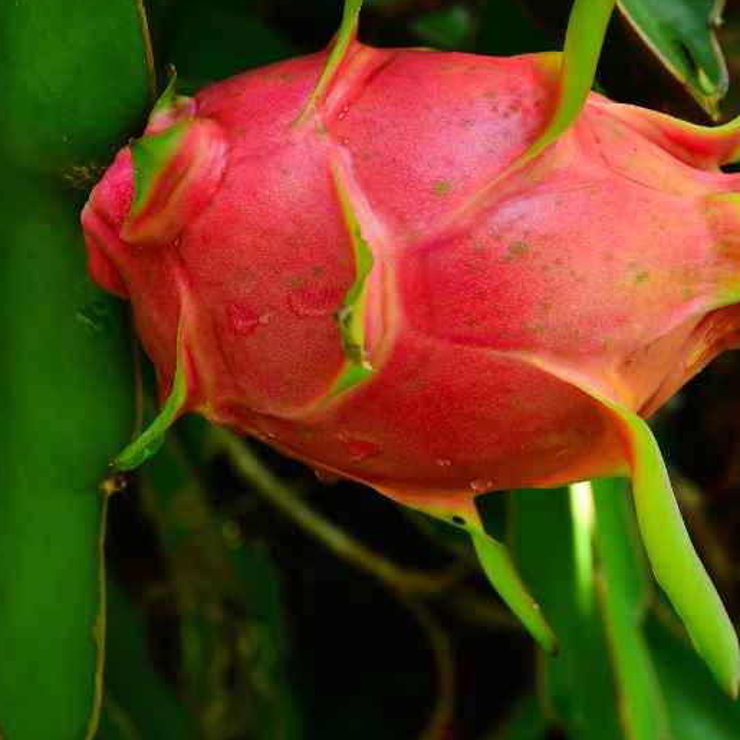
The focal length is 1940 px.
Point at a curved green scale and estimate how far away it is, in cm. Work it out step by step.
Pixel: (677, 558)
Edges: (617, 405), (734, 696)
Size in pixels = √((734 - 617)² + (696 - 405)²) = 314 px
Physical size ≈ 4.4 cm
Distance from the camera = focal length · physical size / size in pixels = 1940 · 4.4 / 314 = 27.2 cm
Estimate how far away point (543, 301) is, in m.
0.268
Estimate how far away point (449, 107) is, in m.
0.278
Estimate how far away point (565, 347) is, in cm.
27.0
